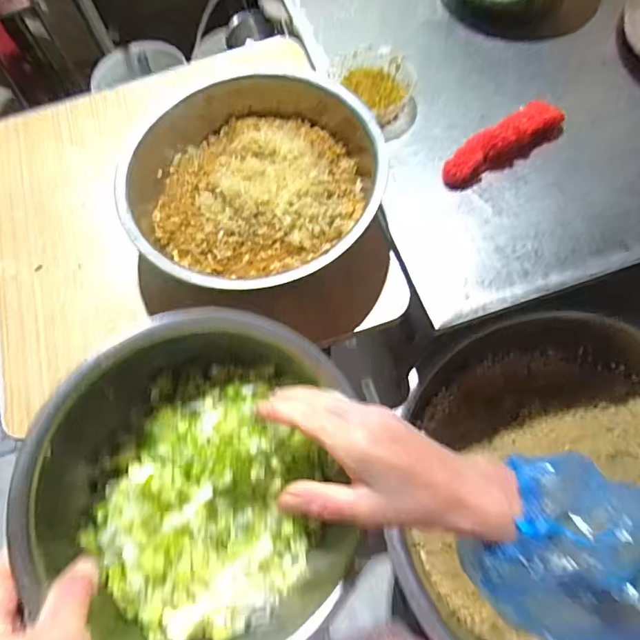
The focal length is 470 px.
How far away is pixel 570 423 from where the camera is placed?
84.6 cm

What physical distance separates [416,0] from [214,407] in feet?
2.886

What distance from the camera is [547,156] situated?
0.721 m

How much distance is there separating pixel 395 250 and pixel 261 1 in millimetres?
1162

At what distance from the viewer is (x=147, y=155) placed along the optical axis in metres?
0.676

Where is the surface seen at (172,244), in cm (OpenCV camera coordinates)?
(-20.6, -10.5, 65.4)

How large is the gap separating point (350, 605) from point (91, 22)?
67.11 inches

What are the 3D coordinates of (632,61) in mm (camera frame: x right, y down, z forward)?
(532, -440, 798)

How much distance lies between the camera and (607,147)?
28.02 inches

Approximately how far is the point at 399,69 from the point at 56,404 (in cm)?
72.4

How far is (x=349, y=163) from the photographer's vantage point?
697 mm

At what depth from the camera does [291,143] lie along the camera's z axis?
0.665 meters

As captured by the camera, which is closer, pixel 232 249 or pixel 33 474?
pixel 33 474

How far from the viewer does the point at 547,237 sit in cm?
67.9

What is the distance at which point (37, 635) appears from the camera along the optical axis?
0.846ft

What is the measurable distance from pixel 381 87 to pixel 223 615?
0.762 meters

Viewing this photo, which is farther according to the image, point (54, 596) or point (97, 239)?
point (97, 239)

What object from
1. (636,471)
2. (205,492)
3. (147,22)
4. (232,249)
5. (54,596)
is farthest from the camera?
(147,22)

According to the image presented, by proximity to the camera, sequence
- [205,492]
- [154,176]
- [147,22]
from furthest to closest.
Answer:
[147,22] > [154,176] > [205,492]

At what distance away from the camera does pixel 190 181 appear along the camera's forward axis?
665 mm

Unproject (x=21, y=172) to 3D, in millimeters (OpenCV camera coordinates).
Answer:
(-509, -252, 801)

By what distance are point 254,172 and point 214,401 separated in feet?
1.218

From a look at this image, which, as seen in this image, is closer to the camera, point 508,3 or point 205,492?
point 205,492
